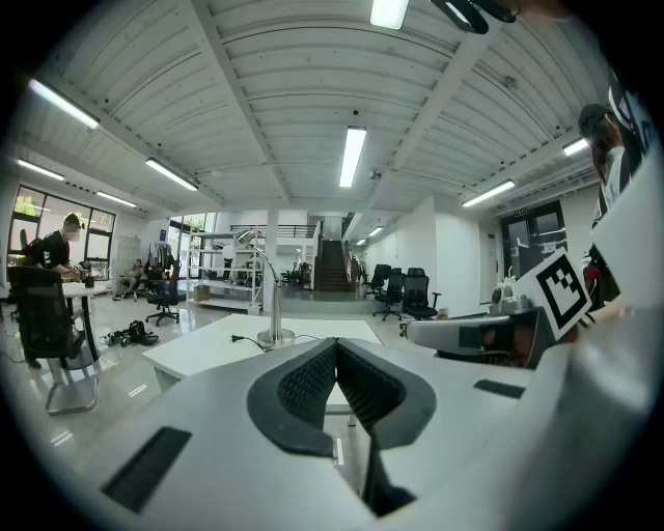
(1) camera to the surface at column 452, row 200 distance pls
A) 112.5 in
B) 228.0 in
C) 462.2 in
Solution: A
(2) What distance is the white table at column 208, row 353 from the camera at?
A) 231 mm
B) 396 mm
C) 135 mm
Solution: B
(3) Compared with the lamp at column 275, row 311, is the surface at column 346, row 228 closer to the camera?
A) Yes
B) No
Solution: B
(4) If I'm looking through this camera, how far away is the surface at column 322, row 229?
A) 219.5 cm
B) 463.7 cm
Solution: B
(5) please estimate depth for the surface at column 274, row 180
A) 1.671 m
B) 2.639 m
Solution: B
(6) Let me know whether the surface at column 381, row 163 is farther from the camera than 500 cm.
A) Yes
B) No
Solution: B
